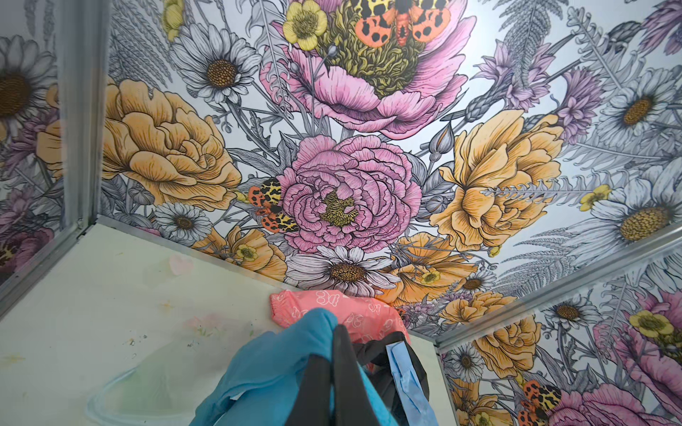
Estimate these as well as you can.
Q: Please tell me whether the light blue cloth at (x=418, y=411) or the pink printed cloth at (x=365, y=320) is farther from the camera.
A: The pink printed cloth.
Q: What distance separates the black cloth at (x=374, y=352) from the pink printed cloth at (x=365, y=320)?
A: 131 mm.
